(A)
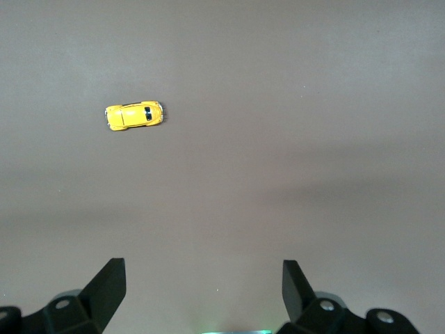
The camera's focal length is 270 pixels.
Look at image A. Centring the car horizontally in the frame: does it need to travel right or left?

right

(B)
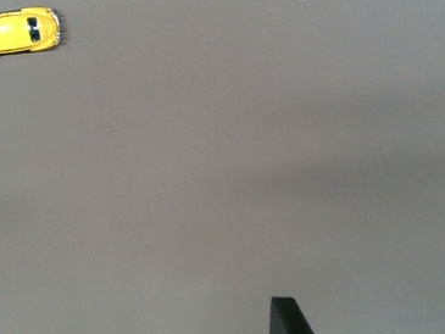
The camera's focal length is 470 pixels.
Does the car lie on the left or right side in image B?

left

